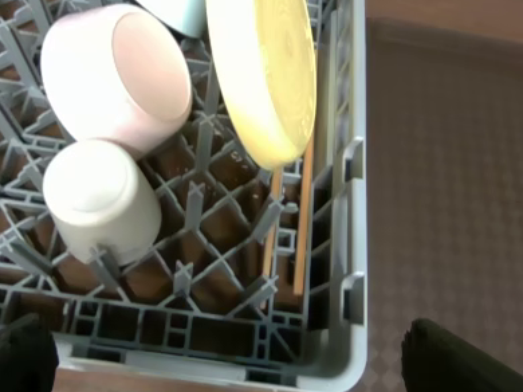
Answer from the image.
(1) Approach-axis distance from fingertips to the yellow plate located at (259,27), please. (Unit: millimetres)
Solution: 205 mm
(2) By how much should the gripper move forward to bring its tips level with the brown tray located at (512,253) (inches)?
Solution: 10.0 in
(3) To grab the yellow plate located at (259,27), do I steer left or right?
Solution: Right
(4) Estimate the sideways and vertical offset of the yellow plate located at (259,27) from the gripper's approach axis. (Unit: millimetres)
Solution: 19 mm to the right / 42 mm up
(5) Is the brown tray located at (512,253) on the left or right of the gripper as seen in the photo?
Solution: Right
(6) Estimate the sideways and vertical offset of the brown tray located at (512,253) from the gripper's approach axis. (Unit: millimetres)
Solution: 258 mm to the right / 157 mm down
